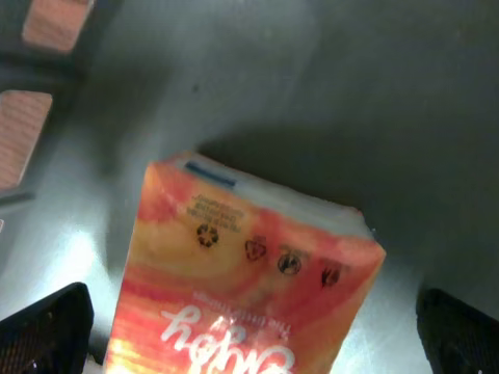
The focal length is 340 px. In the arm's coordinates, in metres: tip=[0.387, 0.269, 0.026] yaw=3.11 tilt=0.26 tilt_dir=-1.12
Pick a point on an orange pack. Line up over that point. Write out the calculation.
Orange pack: at (256, 258)
Where the gripper would land: (256, 306)
Gap right in the picture ≈ 0.003 m
Gap up in the picture ≈ 0.026 m
Picture right, in the arm's axes = (cos(yaw), sin(yaw)) = (cos(3.11), sin(3.11)) = (-1.000, 0.032)
Picture up, in the arm's axes = (-sin(yaw), cos(yaw)) = (-0.032, -1.000)
Move = gap right × picture right + gap up × picture up = 0.003 × (-1.000, 0.032) + 0.026 × (-0.032, -1.000) = (-0.004, -0.026) m
New position = tip + move = (0.387, 0.269) + (-0.004, -0.026) = (0.383, 0.243) m
Distance to move = √((-0.004)² + (-0.026)²) = 0.026 m
Lined up to begin with (within 0.02 m)? 0.026 ≥ 0.02, so no
